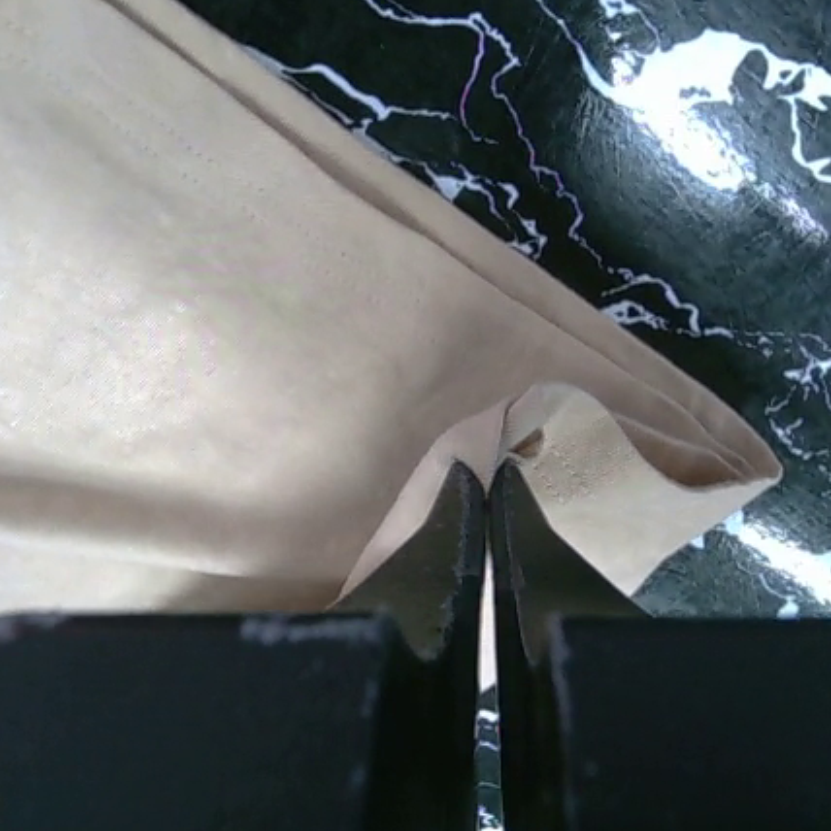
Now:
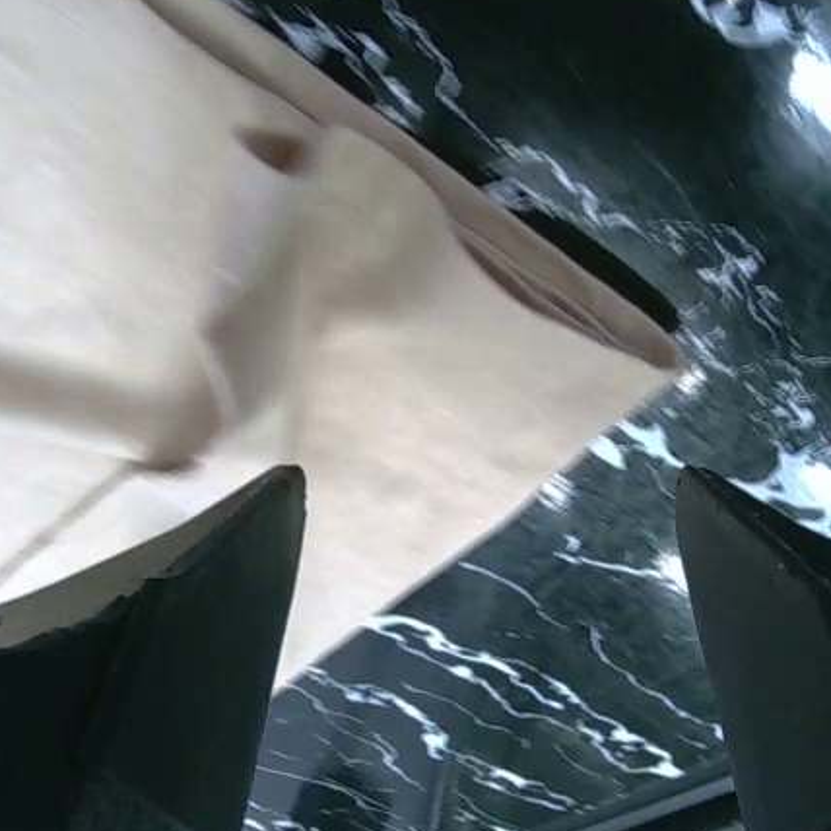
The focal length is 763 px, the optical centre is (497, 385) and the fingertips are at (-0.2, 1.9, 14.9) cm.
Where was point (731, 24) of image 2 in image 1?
[823, 171]
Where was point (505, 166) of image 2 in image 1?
[622, 289]
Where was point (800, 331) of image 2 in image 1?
out of view
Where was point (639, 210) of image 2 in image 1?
[738, 323]
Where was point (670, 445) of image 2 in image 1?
[749, 524]
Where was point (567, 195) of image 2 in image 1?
[676, 312]
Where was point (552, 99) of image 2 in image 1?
[668, 232]
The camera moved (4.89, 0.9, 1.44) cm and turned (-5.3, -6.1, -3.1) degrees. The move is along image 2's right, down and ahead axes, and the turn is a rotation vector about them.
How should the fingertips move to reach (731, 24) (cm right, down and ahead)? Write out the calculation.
Same point in image 1: (823, 171)
Lens distortion: small
Without the rotation = (823, 171) rotated by (5.3, 6.1, 3.1) degrees = (951, 100)
Disparity in x = 951 − 731 = 220 px
Pixels from centre = 951 − 497 = 454 px
Depth = (focal length × move right − pixels from centre × move ahead) ÷ disparity = (763 × 4.89 − 454 × 1.44) ÷ 220 = (3731.07 − 653.76) ÷ 220 = 3077.31 ÷ 220 = 14.0 cm
Right of the camera = (x − centre x) × depth ÷ focal length = (731 − 497) × 14.0 ÷ 763 = 4.3 cm
Down from the camera = (y − centre y) × depth ÷ focal length = (24 − 385) × 14.0 ÷ 763 = -6.6 cm
Offset = (right, down, depth) − fingertips = (4.3, -6.6, 14.0) − (-0.2, 1.9, 14.9) = (4.5, -8.5, -0.9) cm
If I closed now, would that point be between the fingertips? no
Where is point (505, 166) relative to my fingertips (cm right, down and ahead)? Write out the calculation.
Same point in image 1: (622, 289)
Lens distortion: small
Without the rotation = (622, 289) rotated by (5.3, 6.1, 3.1) degrees = (717, 222)
Disparity in x = 717 − 505 = 212 px
Pixels from centre = 717 − 497 = 220 px
Depth = (focal length × move right − pixels from centre × move ahead) ÷ disparity = (763 × 4.89 − 220 × 1.44) ÷ 212 = (3731.07 − 316.8) ÷ 212 = 3414.27 ÷ 212 = 16.1 cm
Right of the camera = (x − centre x) × depth ÷ focal length = (505 − 497) × 16.1 ÷ 763 = 0.2 cm
Down from the camera = (y − centre y) × depth ÷ focal length = (166 − 385) × 16.1 ÷ 763 = -4.6 cm
Offset = (right, down, depth) − fingertips = (0.2, -4.6, 16.1) − (-0.2, 1.9, 14.9) = (0.4, -6.5, 1.2) cm
If I closed now, would that point be between the fingertips? no
